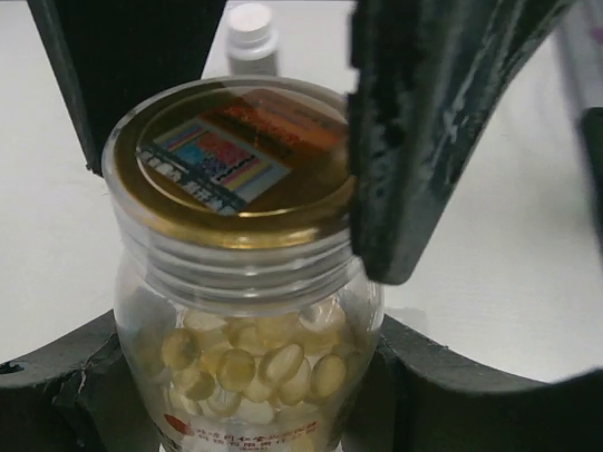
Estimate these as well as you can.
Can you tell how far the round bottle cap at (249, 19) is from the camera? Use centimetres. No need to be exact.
Approximately 38 cm

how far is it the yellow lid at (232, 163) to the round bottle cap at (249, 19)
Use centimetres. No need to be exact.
Approximately 36 cm

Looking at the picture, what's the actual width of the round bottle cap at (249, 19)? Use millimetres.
Approximately 38 mm

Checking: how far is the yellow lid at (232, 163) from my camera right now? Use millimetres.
Approximately 62 mm

